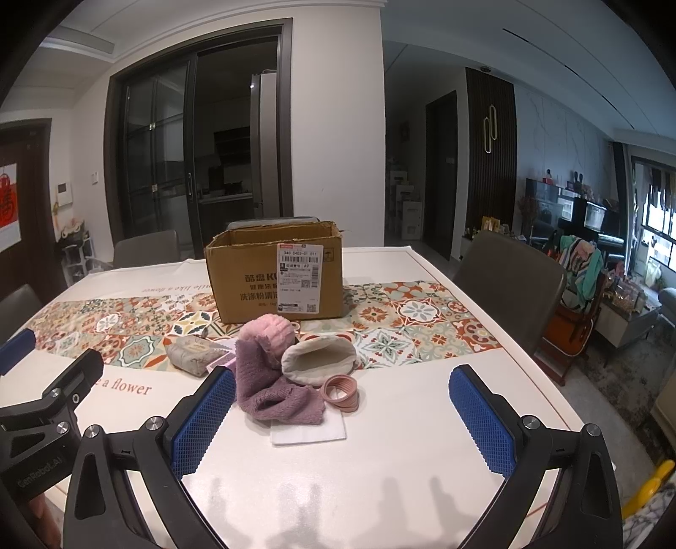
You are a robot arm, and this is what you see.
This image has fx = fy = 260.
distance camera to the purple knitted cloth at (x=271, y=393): 26.5 cm.
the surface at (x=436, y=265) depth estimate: 280.0 cm.
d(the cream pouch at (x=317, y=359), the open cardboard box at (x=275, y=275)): 16.5 cm.
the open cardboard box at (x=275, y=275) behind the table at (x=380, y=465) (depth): 20.1 cm.
